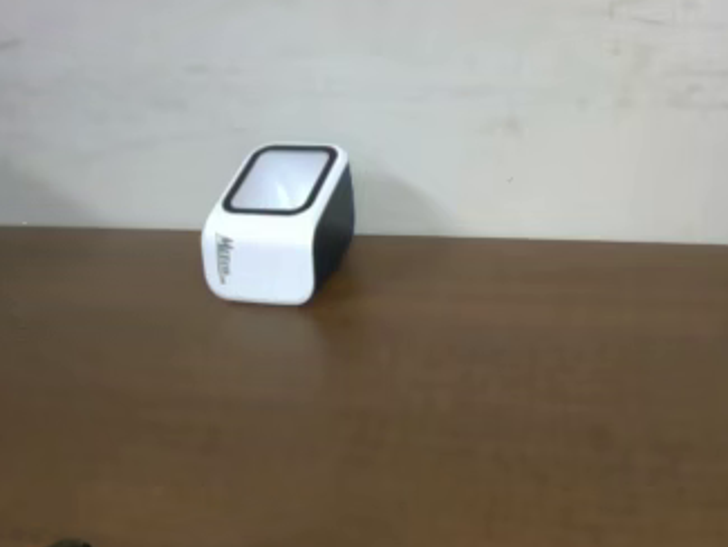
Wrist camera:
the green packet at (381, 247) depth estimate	no green packet in view
camera-to-point at (666, 301) distance	0.498 meters
pale wall pixel	(480, 45)
line length the scanner at (281, 225) to the point at (657, 523)	0.330 meters
